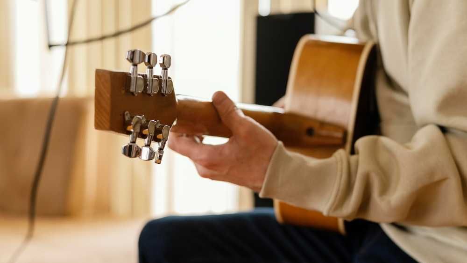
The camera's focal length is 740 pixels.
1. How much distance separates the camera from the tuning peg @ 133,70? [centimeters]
Close to 79.3 centimeters.
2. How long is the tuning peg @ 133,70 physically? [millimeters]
It comes to about 49 millimeters.
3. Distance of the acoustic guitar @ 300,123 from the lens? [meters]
The camera is 1.150 meters from the acoustic guitar @ 300,123.
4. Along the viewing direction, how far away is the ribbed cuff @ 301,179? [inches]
Close to 36.9 inches.
